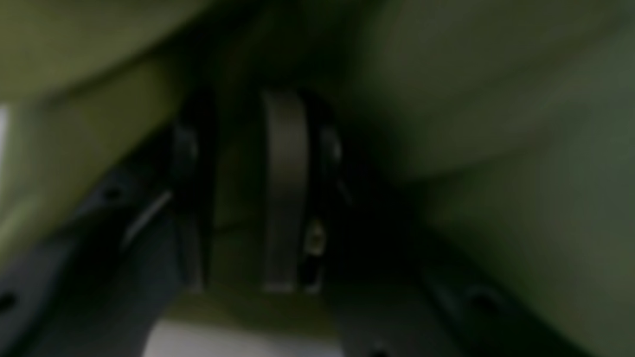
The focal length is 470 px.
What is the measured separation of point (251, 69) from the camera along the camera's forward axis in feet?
0.373

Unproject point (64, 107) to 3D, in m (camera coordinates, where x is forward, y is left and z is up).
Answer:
(0.104, 0.060, 0.017)

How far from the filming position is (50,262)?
61 mm

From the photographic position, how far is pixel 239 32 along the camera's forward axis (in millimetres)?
113

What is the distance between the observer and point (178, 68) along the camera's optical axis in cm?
10.9

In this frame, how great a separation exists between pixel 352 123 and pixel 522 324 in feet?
0.223

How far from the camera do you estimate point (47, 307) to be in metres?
0.055

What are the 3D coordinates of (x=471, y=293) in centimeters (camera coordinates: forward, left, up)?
(6.7, -2.0, -1.5)

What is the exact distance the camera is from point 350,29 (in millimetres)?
118

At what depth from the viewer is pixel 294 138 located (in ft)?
0.302

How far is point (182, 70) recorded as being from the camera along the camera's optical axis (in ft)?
0.360

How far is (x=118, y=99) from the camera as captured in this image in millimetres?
106

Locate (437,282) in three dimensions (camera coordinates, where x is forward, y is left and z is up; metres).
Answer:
(0.067, -0.016, -0.014)
